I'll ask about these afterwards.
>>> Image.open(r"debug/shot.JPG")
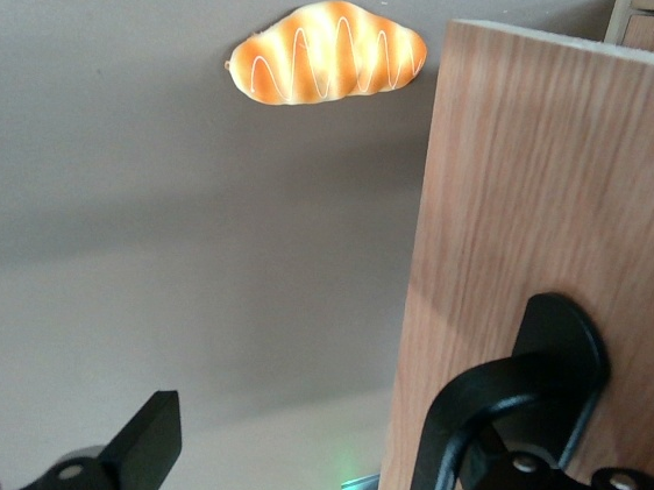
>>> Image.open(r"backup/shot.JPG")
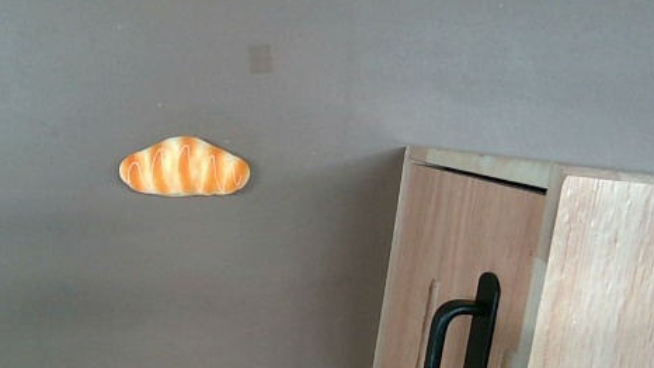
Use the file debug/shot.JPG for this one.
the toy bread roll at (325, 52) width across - 6.0 centimeters
